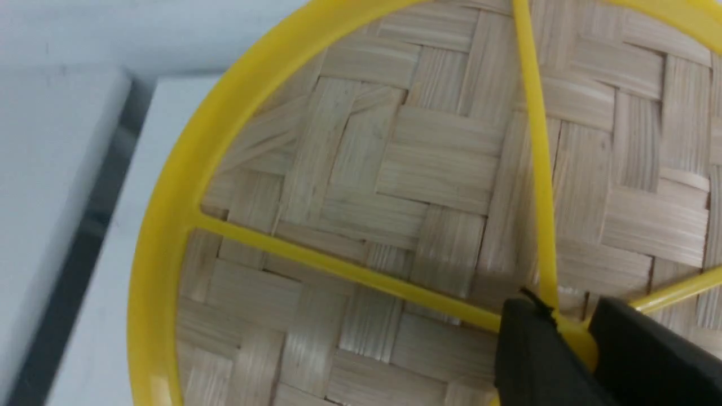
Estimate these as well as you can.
[INFO] distance camera to pixel [620, 352]: 9.8 cm
[INFO] pixel [695, 23] depth: 13.6 cm
[INFO] pixel [339, 44] distance from lens: 14.2 cm
